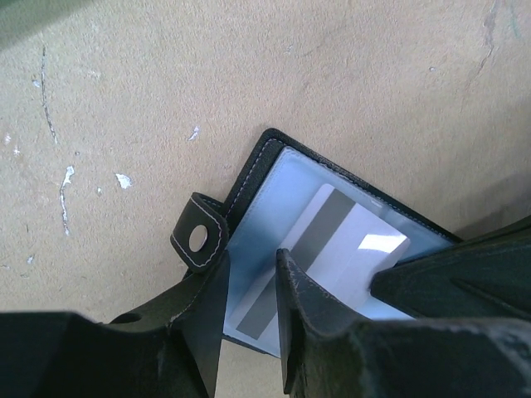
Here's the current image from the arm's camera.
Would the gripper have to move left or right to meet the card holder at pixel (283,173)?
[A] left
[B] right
B
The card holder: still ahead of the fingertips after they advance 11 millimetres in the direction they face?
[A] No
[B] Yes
B
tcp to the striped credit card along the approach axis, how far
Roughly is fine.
9 millimetres
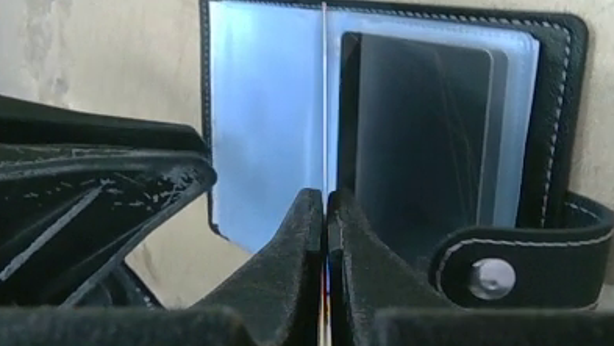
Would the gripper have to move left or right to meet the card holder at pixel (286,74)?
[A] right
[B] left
B
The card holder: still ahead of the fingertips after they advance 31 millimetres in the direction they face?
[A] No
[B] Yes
B
